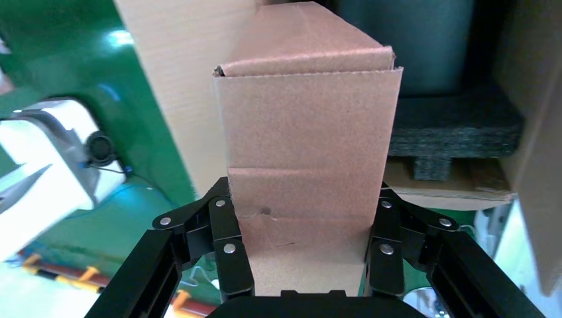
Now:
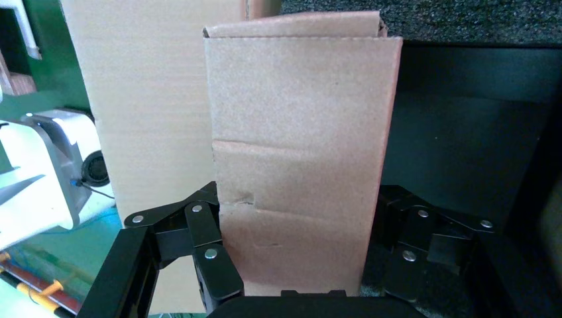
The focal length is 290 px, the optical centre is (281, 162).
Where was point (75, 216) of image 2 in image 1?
[93, 197]
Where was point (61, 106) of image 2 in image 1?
[46, 98]
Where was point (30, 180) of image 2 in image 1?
[39, 172]
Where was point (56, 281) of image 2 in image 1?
[89, 267]
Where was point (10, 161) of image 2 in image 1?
[13, 159]
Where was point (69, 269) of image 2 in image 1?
[98, 255]
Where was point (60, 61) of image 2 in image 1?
[32, 52]
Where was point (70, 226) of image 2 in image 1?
[90, 207]
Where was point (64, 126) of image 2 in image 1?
[56, 114]
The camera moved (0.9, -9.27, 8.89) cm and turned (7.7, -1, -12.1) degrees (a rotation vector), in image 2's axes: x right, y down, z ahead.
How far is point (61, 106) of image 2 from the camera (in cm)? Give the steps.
Same point in image 1: (46, 98)
Lens distortion: small
Without the rotation = (46, 98) rotated by (-7.7, 1, 12.1) degrees = (75, 93)
Disparity in x = 75 − 61 = 14 px
Pixels from centre = 75 − 281 = -206 px
Depth = (focal length × move right − pixels from centre × move ahead) / disparity = (290 × 0.9 − (-206) × 8.89) / 14 = (261 − (-1831.34)) / 14 = 2092.34 / 14 = 149.5 cm
